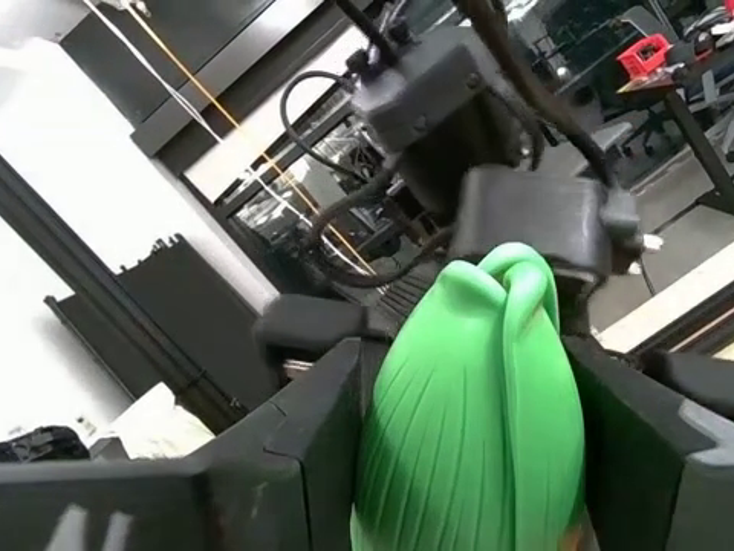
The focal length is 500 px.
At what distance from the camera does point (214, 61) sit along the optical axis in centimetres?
327.3

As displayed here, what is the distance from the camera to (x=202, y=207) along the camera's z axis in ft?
12.041

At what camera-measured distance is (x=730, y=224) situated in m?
2.159

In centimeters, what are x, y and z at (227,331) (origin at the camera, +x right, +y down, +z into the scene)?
(-87.2, 35.3, 323.6)

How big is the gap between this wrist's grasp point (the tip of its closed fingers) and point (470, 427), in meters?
0.033

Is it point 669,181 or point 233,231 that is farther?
point 233,231

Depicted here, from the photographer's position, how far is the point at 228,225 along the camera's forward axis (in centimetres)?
371.2

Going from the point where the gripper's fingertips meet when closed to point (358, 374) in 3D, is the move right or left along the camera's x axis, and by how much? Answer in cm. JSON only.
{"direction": "left", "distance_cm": 2.4}

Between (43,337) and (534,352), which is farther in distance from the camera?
(43,337)

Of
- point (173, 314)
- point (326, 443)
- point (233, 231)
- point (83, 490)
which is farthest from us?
point (233, 231)

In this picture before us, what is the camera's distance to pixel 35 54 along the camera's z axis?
3.346 metres

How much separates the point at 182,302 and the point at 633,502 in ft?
10.959

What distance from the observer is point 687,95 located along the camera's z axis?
2.645m

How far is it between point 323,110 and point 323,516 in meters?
3.553

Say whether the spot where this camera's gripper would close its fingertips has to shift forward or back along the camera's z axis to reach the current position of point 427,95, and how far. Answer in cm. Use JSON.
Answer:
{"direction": "forward", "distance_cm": 10.7}

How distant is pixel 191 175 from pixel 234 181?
29.5 centimetres

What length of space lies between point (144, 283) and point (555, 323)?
335.7 centimetres

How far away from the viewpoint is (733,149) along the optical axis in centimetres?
269.9

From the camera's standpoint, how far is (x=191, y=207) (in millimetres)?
3611

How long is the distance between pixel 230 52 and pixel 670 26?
262.7 cm

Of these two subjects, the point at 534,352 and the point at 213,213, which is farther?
the point at 213,213

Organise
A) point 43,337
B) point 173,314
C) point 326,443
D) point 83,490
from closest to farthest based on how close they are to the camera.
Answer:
point 83,490
point 326,443
point 43,337
point 173,314

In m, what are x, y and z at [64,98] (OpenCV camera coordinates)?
(-1.903, -1.122, 3.335)

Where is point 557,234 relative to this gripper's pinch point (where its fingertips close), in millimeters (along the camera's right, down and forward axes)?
(49, -34, 71)

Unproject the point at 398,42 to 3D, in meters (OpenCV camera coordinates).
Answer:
(0.015, -0.108, 0.227)

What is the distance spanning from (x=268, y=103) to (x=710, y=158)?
2.636 m

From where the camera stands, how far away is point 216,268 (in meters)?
3.567
